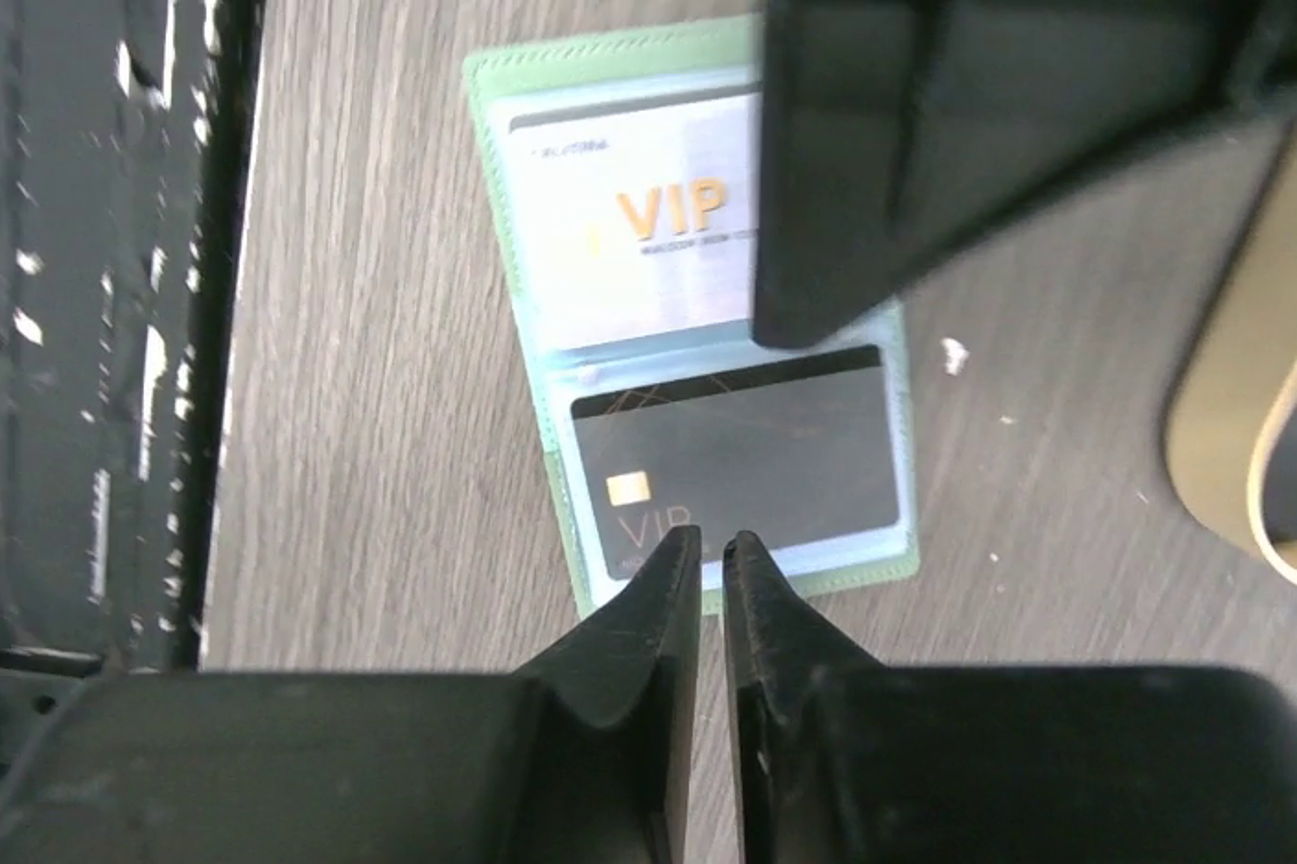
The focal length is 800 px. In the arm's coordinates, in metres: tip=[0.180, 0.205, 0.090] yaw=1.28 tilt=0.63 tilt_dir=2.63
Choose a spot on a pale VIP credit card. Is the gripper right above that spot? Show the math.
Pale VIP credit card: pixel (627, 170)
Where the gripper would land: (671, 450)
Offset right in the picture ~ -0.009 m
Offset up in the picture ~ 0.072 m
Picture right, in the arm's axes = (cos(yaw), sin(yaw)) = (cos(1.28), sin(1.28)) = (0.287, 0.958)
Picture up, in the arm's axes = (-sin(yaw), cos(yaw)) = (-0.958, 0.287)
Move = offset right * picture right + offset up * picture up = -0.009 * (0.287, 0.958) + 0.072 * (-0.958, 0.287) = (-0.072, 0.012) m
Target = tip + move = (0.180, 0.205) + (-0.072, 0.012) = (0.108, 0.217) m
Distance to move = sqrt((-0.072)**2 + 0.012**2) = 0.073 m
Lined up (within 0.02 m)? 0.073 >= 0.02, so no
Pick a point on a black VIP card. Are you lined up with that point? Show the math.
Black VIP card: pixel (741, 450)
Where the gripper would land: (671, 450)
Offset right in the picture ~ 0.020 m
Offset up in the picture ~ 0.000 m
Picture right, in the arm's axes = (cos(yaw), sin(yaw)) = (cos(1.28), sin(1.28)) = (0.287, 0.958)
Picture up, in the arm's axes = (-sin(yaw), cos(yaw)) = (-0.958, 0.287)
Move = offset right * picture right + offset up * picture up = 0.020 * (0.287, 0.958) + 0.000 * (-0.958, 0.287) = (0.006, 0.019) m
Target = tip + move = (0.180, 0.205) + (0.006, 0.019) = (0.186, 0.224) m
Distance to move = sqrt(0.006**2 + 0.019**2) = 0.01992 m
Lined up (within 0.02 m)? 0.01992 < 0.02, so yes
